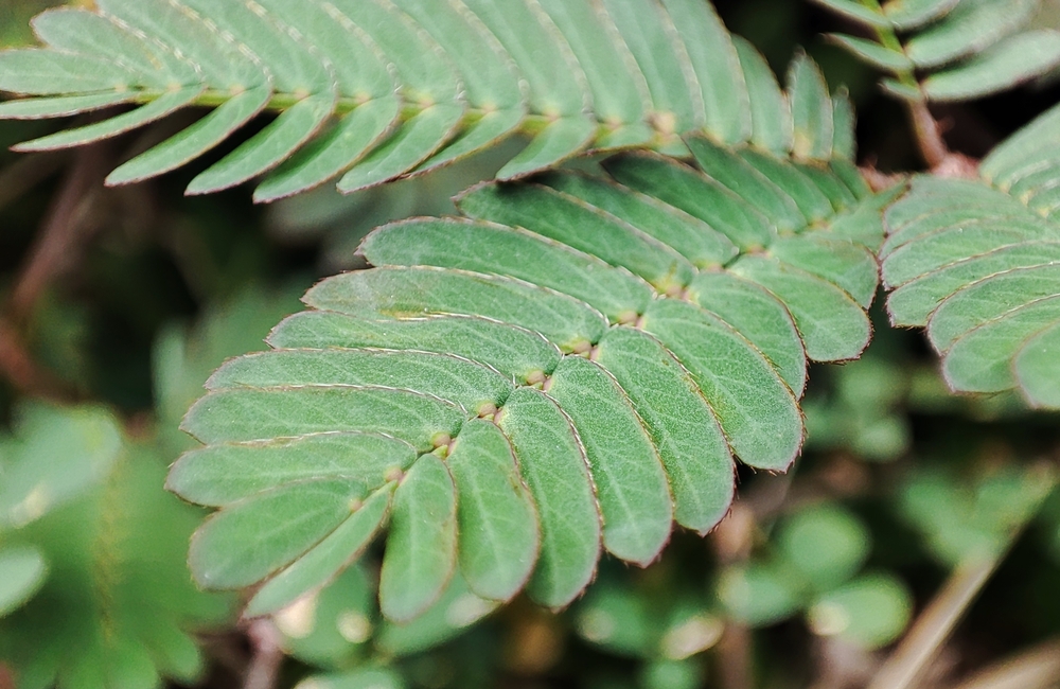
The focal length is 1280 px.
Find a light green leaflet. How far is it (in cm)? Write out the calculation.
Pixel: (545, 371)
Edges: (195, 557), (900, 191)
Size in pixels = sqrt((900 - 195)^2 + (557 - 191)^2) = 794 px
Physical size: about 3.7 cm
Distance = focal length * physical size / size in pixels = 1280 * 3.7 / 794 = 6.0 cm
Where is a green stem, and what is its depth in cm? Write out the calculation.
Pixel: (348, 106)
Edges: (140, 93), (606, 127)
Size in pixels = sqrt((606 - 140)^2 + (127 - 93)^2) = 467 px
Physical size: about 2.5 cm
Distance = focal length * physical size / size in pixels = 1280 * 2.5 / 467 = 6.9 cm
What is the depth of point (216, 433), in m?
0.056
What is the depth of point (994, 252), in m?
0.061
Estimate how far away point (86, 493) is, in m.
0.085
